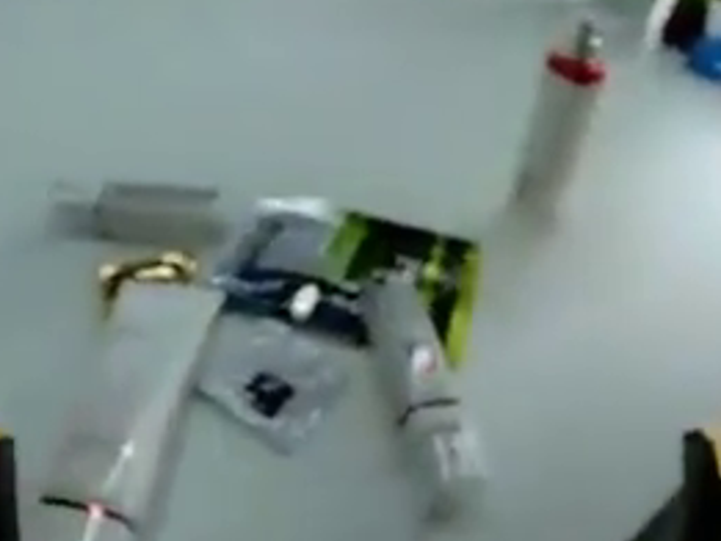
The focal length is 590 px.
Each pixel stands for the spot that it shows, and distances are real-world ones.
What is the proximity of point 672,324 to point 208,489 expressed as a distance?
31.4 cm

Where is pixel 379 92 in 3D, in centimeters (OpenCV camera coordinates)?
(2.1, -18.2, 58.3)

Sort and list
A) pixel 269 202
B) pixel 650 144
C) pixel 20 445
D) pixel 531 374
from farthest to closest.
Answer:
pixel 650 144 → pixel 269 202 → pixel 531 374 → pixel 20 445

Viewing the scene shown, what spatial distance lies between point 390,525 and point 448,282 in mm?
167

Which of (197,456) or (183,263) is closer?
(197,456)

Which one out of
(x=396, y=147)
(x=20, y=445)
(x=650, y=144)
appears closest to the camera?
(x=20, y=445)

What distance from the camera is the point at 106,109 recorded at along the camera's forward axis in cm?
48.7

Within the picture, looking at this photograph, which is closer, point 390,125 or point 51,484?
point 51,484

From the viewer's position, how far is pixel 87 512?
19.4cm

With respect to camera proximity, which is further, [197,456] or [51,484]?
[197,456]

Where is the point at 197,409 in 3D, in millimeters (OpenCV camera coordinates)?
(-79, 70, 276)

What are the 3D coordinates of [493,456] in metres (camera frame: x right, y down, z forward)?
(0.066, 0.094, 0.279)

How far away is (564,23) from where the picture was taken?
3.145 feet

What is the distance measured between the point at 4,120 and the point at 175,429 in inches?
14.59

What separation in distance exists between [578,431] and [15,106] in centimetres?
53.7

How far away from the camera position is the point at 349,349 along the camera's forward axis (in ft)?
1.051

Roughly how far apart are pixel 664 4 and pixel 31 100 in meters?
1.163

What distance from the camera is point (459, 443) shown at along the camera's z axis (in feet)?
0.837

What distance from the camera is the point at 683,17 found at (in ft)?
3.093

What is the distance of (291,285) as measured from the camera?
1.128ft

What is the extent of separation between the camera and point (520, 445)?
0.284m

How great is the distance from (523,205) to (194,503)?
0.317 metres

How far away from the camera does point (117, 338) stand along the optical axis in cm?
28.0
